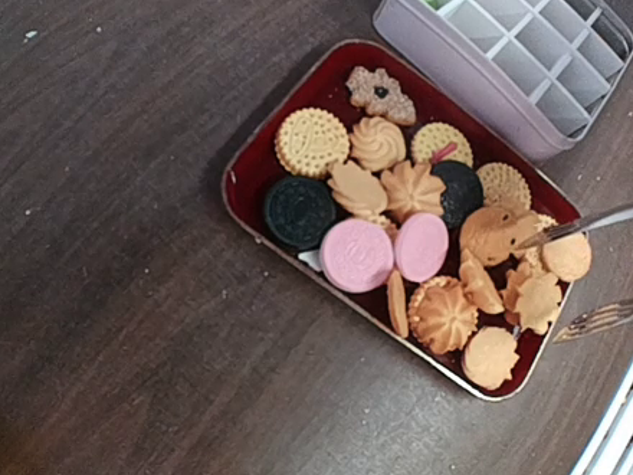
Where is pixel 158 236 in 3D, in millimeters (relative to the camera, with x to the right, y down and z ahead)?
(-97, -1, 288)

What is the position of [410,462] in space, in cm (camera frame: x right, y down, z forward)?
(6.0, 14.5, 28.5)

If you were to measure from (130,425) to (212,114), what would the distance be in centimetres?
20.5

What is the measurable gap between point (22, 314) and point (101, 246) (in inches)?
2.64

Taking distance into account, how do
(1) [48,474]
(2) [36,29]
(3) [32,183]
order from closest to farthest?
(1) [48,474] < (3) [32,183] < (2) [36,29]

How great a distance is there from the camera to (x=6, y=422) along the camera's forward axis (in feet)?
0.792

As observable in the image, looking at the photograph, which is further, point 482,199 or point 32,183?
point 482,199

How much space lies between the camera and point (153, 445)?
258 millimetres

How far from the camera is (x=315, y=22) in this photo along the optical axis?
34.9cm

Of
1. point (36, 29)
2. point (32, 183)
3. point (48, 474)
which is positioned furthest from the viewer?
point (36, 29)

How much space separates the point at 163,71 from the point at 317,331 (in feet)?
0.676

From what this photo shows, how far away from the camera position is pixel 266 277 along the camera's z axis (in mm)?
296

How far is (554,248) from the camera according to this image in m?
0.319

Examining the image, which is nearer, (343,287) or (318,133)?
(343,287)

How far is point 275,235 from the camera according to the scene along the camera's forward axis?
28.8 cm

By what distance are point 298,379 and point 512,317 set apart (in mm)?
148

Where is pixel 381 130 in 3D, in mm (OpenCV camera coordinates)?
(43, -72, 317)

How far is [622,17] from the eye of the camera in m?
0.444

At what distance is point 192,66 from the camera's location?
1.049 feet

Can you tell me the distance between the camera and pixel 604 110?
396 mm

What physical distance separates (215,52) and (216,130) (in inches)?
2.48

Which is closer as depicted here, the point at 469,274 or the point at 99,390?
the point at 99,390

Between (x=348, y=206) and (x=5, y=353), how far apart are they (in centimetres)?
23.3
